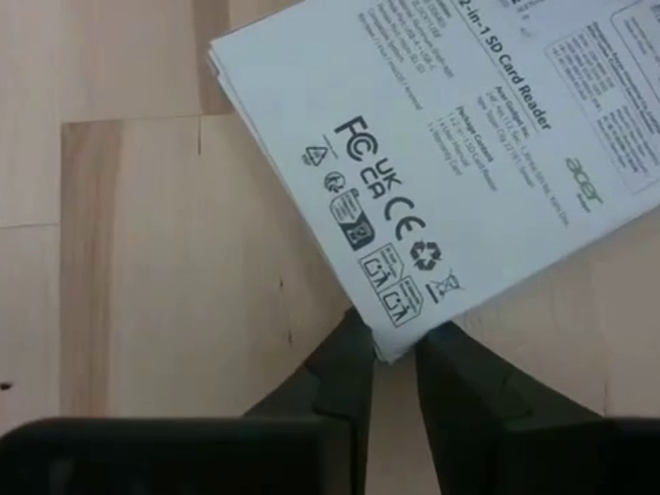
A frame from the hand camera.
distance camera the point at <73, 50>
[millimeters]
About 97 mm.
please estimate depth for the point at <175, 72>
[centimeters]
About 9.8 cm.
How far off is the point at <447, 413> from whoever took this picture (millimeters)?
About 77 mm.
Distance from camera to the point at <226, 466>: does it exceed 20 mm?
Yes.
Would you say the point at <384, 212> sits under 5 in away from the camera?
Yes.
